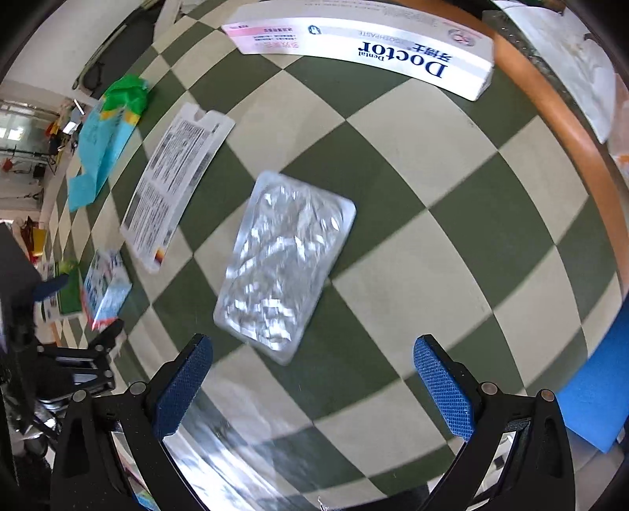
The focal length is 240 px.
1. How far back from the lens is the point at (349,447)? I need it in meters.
0.147 meters
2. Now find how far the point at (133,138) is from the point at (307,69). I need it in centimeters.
21.0 centimeters
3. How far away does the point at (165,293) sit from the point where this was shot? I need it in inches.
7.1 inches
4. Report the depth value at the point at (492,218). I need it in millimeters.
119 millimeters
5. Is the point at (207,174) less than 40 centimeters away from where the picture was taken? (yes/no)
yes
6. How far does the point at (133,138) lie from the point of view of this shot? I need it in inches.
7.5 inches
